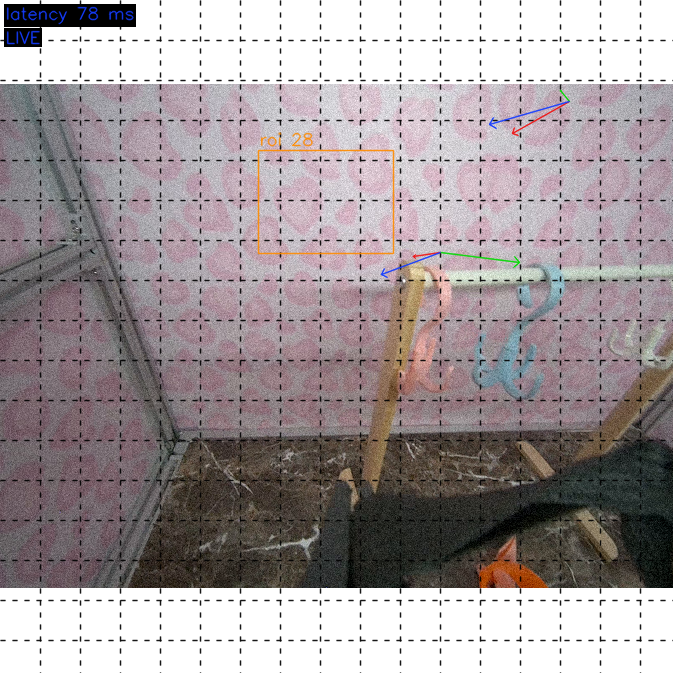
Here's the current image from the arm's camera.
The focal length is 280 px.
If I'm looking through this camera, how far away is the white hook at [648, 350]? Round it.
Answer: 32cm.
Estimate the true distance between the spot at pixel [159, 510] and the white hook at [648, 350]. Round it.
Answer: 77cm.
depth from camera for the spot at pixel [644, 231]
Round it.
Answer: 47cm.
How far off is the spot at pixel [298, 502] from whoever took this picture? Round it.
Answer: 53cm.
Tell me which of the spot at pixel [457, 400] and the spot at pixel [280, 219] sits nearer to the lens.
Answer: The spot at pixel [280, 219].
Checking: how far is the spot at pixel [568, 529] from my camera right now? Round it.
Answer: 50cm.
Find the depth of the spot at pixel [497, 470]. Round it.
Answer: 59cm.
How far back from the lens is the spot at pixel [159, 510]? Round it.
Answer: 51cm.
